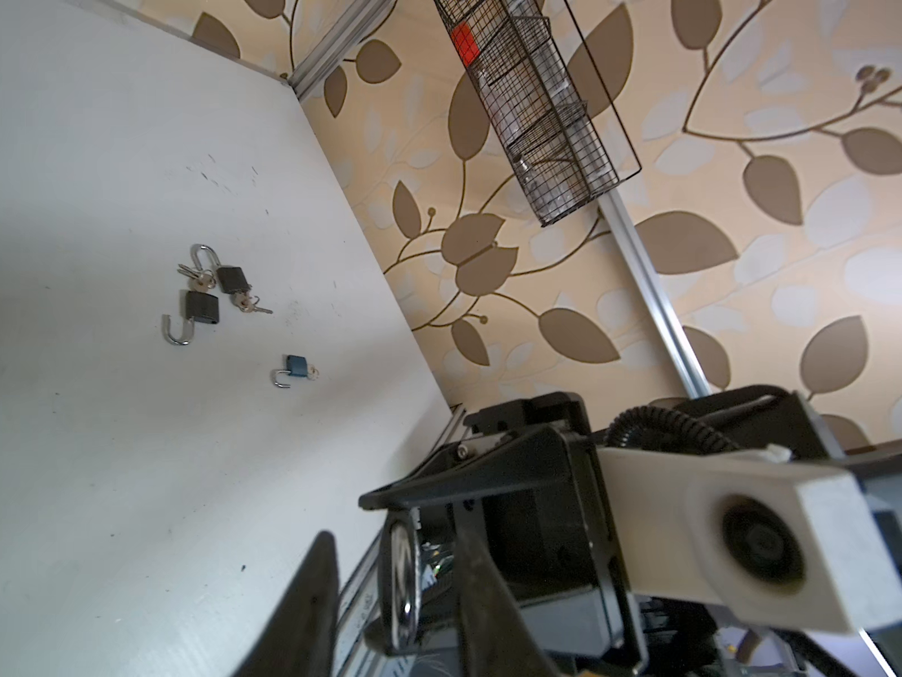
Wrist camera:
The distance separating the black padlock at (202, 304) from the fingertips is 38.0 centimetres.
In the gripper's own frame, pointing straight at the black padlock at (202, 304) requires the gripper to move down.
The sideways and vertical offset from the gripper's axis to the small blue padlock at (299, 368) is 12.0 centimetres left and 15.8 centimetres down.
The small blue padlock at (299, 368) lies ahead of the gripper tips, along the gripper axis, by 35.1 centimetres.
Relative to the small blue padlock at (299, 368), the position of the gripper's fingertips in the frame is lower.
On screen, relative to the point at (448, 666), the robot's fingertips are higher.
